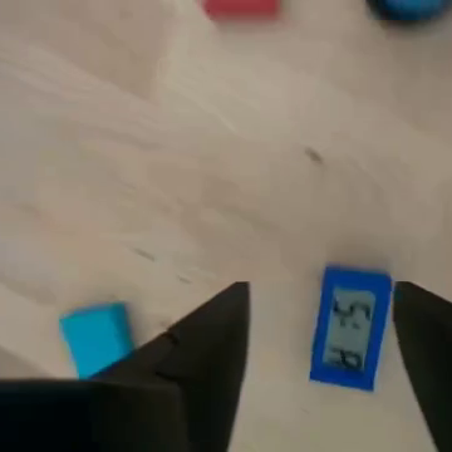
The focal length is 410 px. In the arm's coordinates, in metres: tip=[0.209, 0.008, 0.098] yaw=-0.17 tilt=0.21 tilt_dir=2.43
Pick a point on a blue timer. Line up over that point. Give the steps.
Blue timer: at (357, 290)
Going straight down, the gripper lands at: (339, 213)
Gap right in the image ≈ 0.010 m
Gap up in the image ≈ -0.037 m
Image right, in the arm's axes = (cos(yaw), sin(yaw)) = (cos(-0.17), sin(-0.17)) = (0.986, -0.169)
Image up, in the arm's axes = (-sin(yaw), cos(yaw)) = (0.169, 0.986)
Move = gap right * image right + gap up * image up = 0.010 * (0.986, -0.169) + (-0.037) * (0.169, 0.986) = (0.004, -0.038) m
New position = tip + move = (0.209, 0.008) + (0.004, -0.038) = (0.213, -0.030) m
Distance to move = sqrt(0.004^2 + (-0.038)^2) = 0.038 m
Already lined up (within 0.02 m)? 0.038 >= 0.02, so no
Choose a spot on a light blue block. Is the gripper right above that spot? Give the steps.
Light blue block: at (94, 327)
Going straight down, the gripper lands at: (339, 213)
Gap right in the image ≈ -0.134 m
Gap up in the image ≈ -0.067 m
Image right, in the arm's axes = (cos(yaw), sin(yaw)) = (cos(-0.17), sin(-0.17)) = (0.986, -0.169)
Image up, in the arm's axes = (-sin(yaw), cos(yaw)) = (0.169, 0.986)
Move = gap right * image right + gap up * image up = -0.134 * (0.986, -0.169) + (-0.067) * (0.169, 0.986) = (-0.143, -0.043) m
New position = tip + move = (0.209, 0.008) + (-0.143, -0.043) = (0.066, -0.035) m
Distance to move = sqrt((-0.143)^2 + (-0.043)^2) = 0.149 m
Lined up (within 0.02 m)? 0.149 >= 0.02, so no
